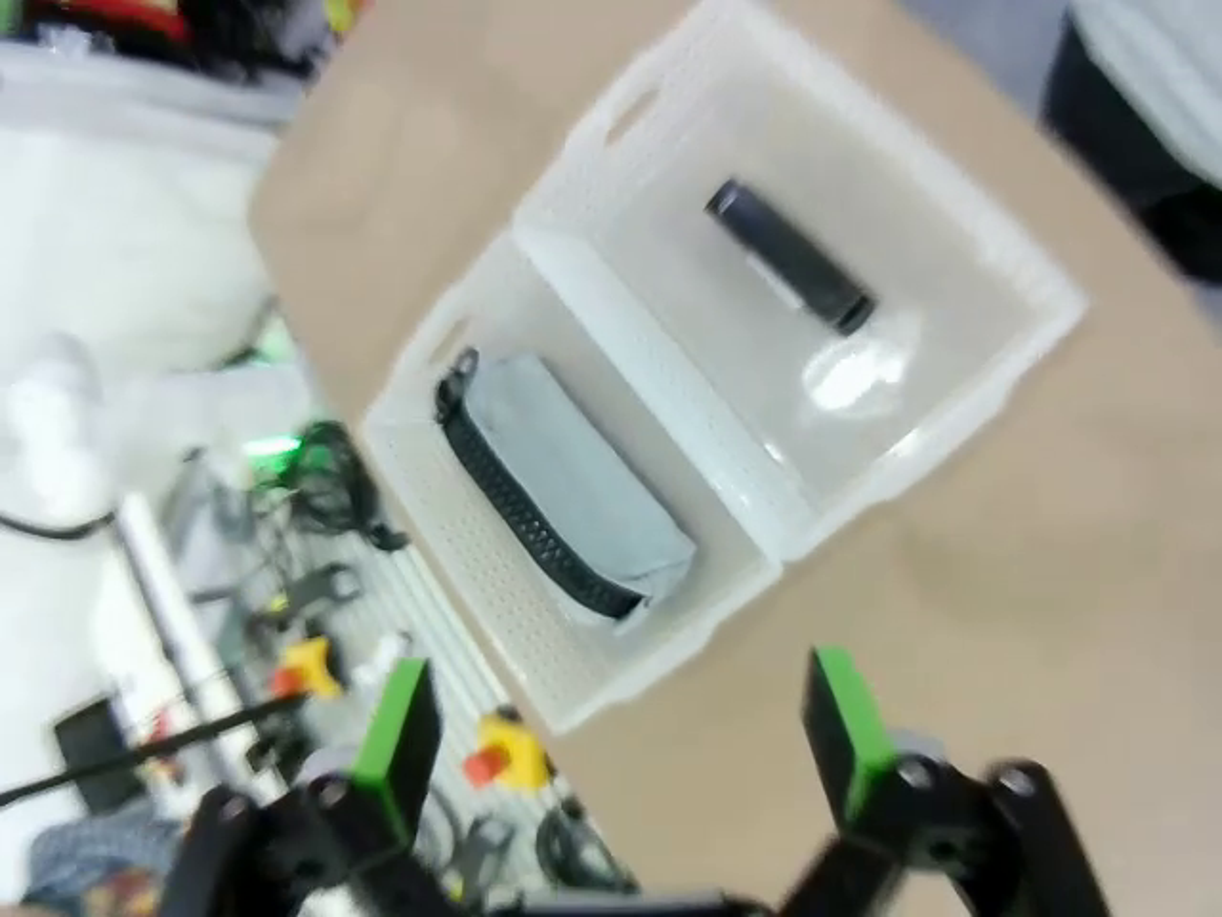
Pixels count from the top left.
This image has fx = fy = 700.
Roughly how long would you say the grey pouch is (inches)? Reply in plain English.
7.7 inches or so.
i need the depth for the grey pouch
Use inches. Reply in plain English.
Looks like 19.6 inches.
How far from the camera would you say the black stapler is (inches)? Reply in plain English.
15.3 inches from the camera.
